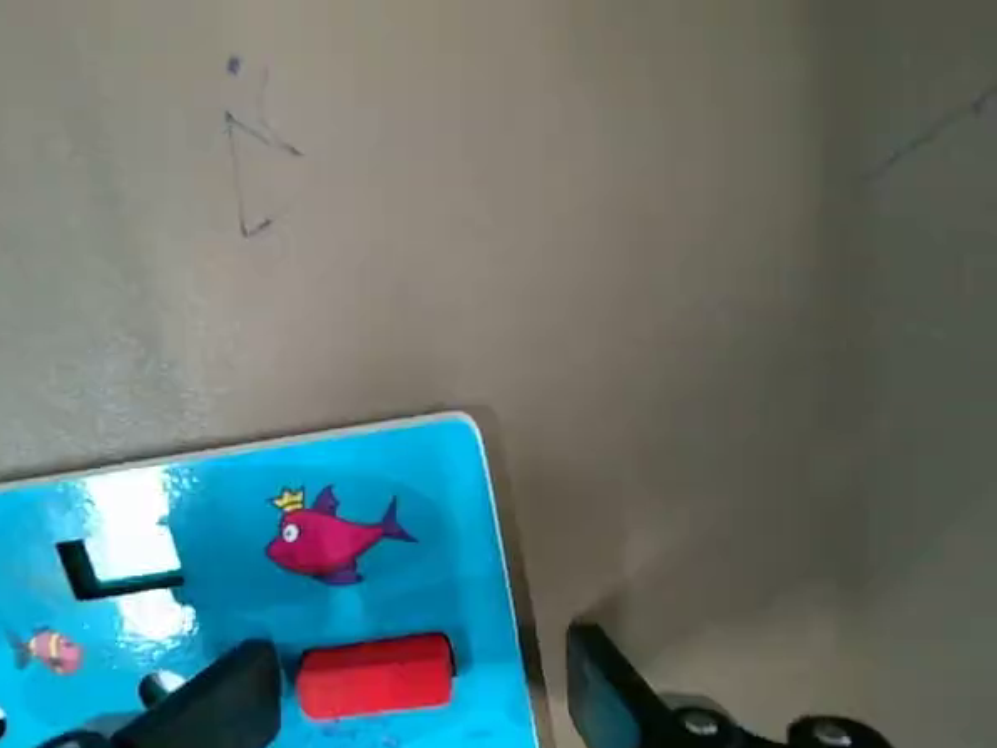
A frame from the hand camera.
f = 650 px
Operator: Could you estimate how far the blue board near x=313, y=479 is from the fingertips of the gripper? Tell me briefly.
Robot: The blue board near x=313, y=479 is located 5.0 cm from the end effector's fingertips.
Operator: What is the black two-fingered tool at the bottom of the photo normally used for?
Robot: Grasping and moving objects
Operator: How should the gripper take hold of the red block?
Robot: Close the fingers gently on opposite sides of the block, then lift it straight up without dragging the board.
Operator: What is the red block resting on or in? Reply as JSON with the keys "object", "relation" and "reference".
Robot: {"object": "red block", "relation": "on", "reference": "blue board"}
